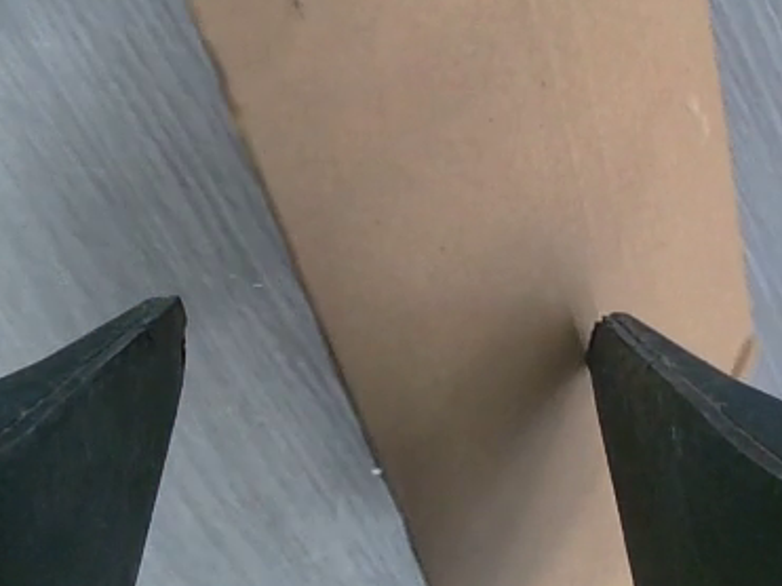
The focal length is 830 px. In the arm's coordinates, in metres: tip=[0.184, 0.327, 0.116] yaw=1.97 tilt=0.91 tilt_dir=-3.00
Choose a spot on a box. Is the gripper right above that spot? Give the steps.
Box: pixel (460, 142)
Where the gripper would land: (384, 324)
Gap right in the picture ≈ 0.004 m
Gap up in the picture ≈ 0.031 m
Picture right, in the arm's axes = (cos(yaw), sin(yaw)) = (cos(1.97), sin(1.97)) = (-0.389, 0.921)
Picture up, in the arm's axes = (-sin(yaw), cos(yaw)) = (-0.921, -0.389)
Move = gap right × picture right + gap up × picture up = 0.004 × (-0.389, 0.921) + 0.031 × (-0.921, -0.389) = (-0.030, -0.008) m
New position = tip + move = (0.184, 0.327) + (-0.030, -0.008) = (0.154, 0.319) m
Length of the move = √((-0.030)² + (-0.008)²) = 0.031 m
Lined up (within 0.02 m)? 0.031 ≥ 0.02, so no
